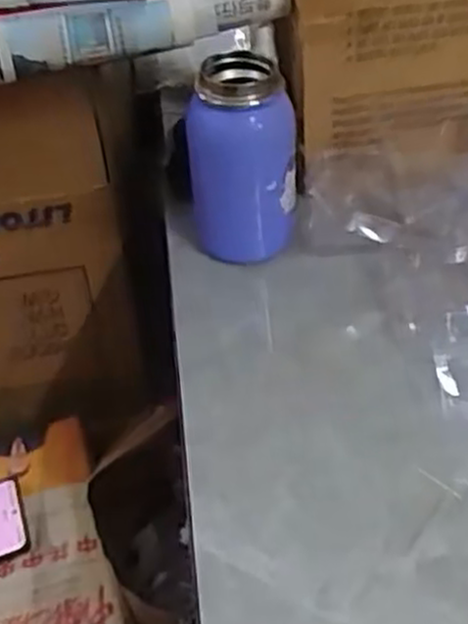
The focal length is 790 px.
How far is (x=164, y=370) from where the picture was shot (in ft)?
3.15

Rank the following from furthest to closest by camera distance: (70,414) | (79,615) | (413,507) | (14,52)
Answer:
(70,414) → (79,615) → (14,52) → (413,507)

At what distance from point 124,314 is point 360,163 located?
0.42 m

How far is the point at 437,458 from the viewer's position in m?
0.46

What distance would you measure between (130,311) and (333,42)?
479mm

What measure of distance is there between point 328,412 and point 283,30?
11.00 inches

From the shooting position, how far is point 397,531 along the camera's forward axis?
427 millimetres

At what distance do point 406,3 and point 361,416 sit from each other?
0.29m

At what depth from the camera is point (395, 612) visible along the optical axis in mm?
398

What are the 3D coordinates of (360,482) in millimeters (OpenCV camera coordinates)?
(72, 95, 450)

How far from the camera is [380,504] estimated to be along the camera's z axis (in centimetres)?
43.9

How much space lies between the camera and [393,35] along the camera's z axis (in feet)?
1.82

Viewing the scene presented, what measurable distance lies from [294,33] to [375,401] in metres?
0.27

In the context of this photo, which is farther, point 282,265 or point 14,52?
point 282,265

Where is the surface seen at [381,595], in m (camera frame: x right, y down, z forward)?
(0.074, 0.141, 0.404)

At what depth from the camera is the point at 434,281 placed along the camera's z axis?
1.841ft

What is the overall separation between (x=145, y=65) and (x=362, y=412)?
44.7 centimetres

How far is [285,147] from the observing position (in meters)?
0.53

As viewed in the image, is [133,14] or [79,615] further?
[79,615]

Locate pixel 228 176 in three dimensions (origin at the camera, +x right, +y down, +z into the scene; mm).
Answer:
(-4, -94, 540)

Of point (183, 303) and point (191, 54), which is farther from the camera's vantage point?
point (191, 54)

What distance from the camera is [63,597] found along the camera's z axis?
0.71 m

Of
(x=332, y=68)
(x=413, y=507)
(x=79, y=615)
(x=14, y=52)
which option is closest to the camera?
(x=413, y=507)
